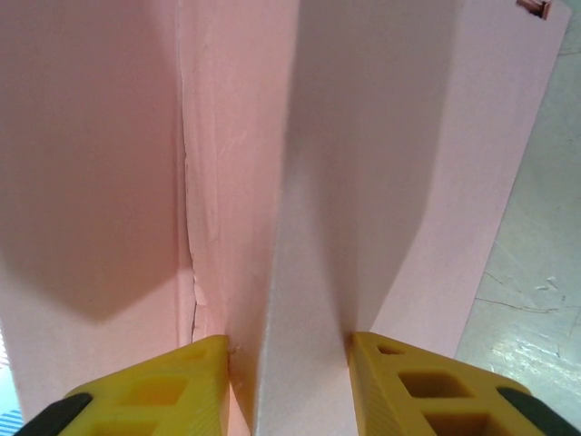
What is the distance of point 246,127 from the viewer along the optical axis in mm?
75

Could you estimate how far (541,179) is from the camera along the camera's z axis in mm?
114

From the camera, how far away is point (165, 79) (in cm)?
9.9

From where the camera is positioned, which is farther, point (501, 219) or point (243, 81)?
point (501, 219)

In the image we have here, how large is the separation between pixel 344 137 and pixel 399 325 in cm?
6.7

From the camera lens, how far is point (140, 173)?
4.04 inches

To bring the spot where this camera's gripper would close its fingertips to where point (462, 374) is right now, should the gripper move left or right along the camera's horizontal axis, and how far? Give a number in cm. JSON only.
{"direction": "right", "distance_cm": 3.2}

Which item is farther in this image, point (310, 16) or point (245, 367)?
point (245, 367)

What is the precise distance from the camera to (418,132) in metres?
0.087

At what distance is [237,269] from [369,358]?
0.116ft

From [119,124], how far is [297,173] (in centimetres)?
5.7

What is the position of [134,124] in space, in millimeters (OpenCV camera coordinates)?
(-42, -26, 99)

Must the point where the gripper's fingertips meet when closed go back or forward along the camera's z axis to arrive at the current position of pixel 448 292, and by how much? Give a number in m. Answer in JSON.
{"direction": "forward", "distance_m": 0.033}

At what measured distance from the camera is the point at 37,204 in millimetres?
91

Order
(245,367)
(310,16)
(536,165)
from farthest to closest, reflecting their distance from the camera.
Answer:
(536,165)
(245,367)
(310,16)

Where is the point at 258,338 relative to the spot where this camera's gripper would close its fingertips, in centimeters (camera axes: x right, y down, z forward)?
(-0.8, -0.8, -1.3)

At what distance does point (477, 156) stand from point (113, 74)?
0.106 meters

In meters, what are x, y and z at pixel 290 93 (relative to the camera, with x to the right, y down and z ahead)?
(0.001, -0.022, 0.064)

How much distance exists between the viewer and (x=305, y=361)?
88mm

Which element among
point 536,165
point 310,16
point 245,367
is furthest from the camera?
point 536,165

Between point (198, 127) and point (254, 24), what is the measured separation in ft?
0.118

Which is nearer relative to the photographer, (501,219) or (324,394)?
(324,394)

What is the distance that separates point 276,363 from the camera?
0.082m

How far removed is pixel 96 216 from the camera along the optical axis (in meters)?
0.099

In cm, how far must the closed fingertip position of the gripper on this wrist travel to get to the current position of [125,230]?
5.9

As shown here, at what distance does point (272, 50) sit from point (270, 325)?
55 mm

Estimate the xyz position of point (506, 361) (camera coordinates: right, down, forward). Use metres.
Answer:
(0.082, 0.053, 0.132)
